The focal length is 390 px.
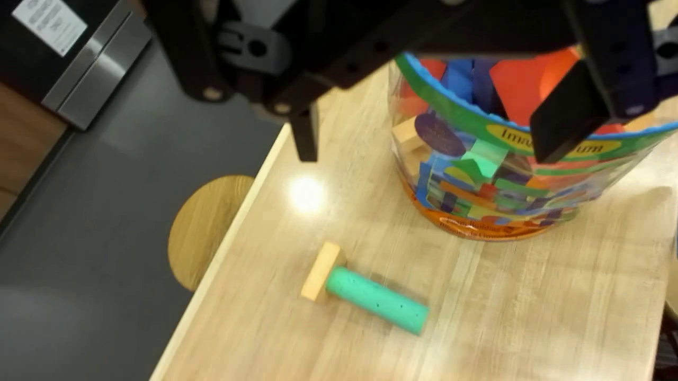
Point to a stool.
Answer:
(207, 227)

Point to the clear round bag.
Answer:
(449, 106)

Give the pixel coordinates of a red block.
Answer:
(522,84)

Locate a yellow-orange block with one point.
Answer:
(321, 271)

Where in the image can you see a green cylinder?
(377, 299)

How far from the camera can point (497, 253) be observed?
0.373m
